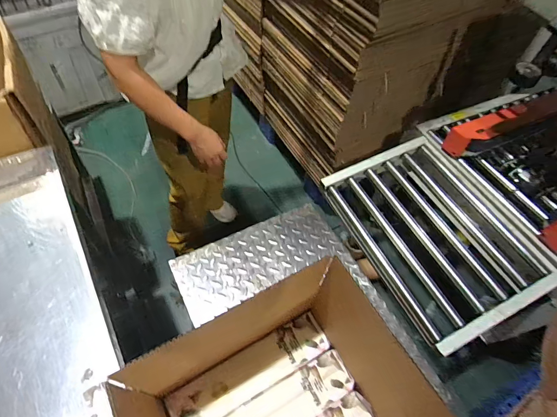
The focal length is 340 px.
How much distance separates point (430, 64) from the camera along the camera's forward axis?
46.25 inches

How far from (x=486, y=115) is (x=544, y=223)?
0.443m

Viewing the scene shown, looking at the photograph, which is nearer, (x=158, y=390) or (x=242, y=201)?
(x=158, y=390)

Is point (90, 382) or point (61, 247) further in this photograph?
point (61, 247)

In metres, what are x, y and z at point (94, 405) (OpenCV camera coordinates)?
(-0.271, 0.290, 0.500)

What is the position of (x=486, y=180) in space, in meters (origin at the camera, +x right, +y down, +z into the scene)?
(0.686, -0.094, 1.149)

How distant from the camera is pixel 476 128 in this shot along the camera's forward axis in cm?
117.7

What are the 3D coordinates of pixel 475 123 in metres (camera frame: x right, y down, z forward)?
(0.690, -0.297, 1.221)

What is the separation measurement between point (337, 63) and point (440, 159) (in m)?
0.467

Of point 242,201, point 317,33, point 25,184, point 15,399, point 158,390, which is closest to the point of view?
point 15,399

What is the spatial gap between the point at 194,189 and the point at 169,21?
0.552m

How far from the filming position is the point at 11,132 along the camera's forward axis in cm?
72.8

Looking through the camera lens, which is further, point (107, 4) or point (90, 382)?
point (107, 4)

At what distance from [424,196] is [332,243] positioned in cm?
36.6

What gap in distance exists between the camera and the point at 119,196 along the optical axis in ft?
5.149

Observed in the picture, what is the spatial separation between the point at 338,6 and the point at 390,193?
56.4 centimetres

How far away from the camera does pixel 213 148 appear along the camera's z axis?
885 mm

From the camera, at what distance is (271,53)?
141.5 cm

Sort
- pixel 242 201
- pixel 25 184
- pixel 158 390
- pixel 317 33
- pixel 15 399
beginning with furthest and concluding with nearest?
pixel 242 201, pixel 317 33, pixel 25 184, pixel 158 390, pixel 15 399

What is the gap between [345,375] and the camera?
0.714 meters

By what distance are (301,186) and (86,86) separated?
1.178 metres

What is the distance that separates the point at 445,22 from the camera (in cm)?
105.8

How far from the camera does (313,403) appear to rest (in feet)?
2.239
